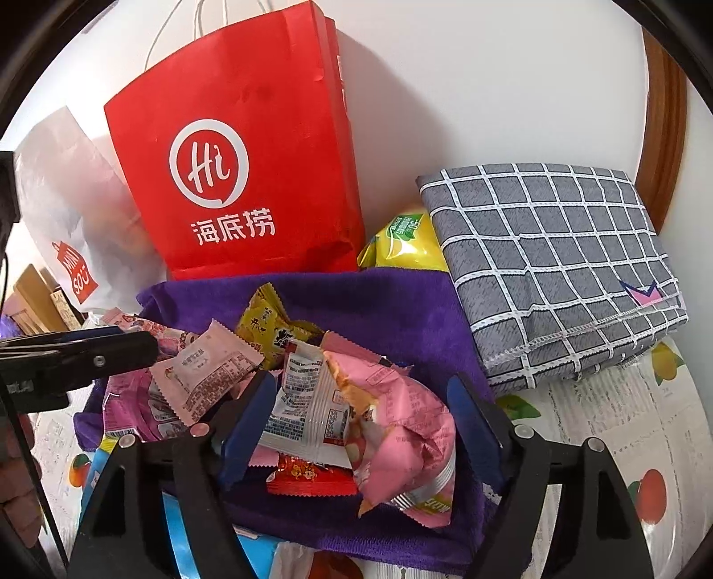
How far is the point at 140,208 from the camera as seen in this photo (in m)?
0.209

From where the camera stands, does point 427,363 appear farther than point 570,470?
Yes

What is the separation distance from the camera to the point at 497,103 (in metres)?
0.225

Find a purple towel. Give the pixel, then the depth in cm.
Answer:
(379,303), 23.7 cm

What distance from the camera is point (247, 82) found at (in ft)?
0.455

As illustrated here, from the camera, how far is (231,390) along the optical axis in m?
0.169

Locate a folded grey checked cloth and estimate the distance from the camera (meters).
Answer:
(556,267), 0.208 meters

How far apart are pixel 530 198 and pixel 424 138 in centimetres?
13.5

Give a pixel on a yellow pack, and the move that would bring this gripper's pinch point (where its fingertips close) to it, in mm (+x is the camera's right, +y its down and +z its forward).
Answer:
[405, 242], offset (40, -93, 122)

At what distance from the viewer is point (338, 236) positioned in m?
0.236

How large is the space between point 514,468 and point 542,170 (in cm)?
31.7

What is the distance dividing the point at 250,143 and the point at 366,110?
0.477 feet

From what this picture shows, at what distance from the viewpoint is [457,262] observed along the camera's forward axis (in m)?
0.213

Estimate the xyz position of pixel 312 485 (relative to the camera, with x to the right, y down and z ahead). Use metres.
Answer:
(-0.029, 0.108, 0.135)

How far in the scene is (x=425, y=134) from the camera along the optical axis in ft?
0.860

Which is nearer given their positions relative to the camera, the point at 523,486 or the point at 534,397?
the point at 523,486

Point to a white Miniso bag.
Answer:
[67, 200]

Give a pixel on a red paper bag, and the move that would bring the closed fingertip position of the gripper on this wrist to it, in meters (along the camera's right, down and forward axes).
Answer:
(250, 177), offset (-0.092, -0.138, 0.064)

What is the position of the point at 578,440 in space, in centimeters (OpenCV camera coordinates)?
(15.7, 10.0, 13.4)

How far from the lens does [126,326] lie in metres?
0.156

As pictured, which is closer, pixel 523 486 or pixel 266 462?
pixel 523 486

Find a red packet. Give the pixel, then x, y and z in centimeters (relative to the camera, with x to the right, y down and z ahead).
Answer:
[311, 479], at (-3.0, 10.4, 13.6)

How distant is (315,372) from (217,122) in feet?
0.662
